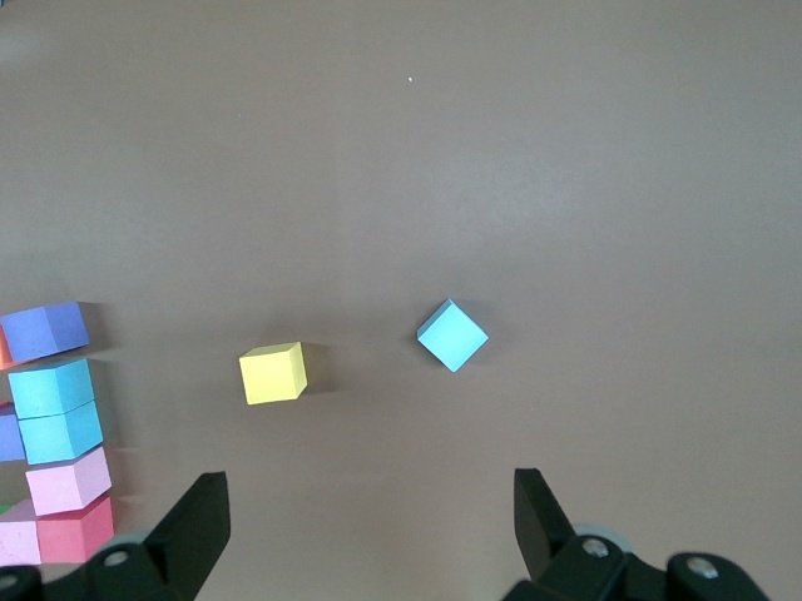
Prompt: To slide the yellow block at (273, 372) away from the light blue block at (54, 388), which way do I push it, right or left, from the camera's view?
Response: right

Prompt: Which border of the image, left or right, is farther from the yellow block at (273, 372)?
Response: right

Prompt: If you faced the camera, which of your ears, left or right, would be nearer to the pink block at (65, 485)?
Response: right

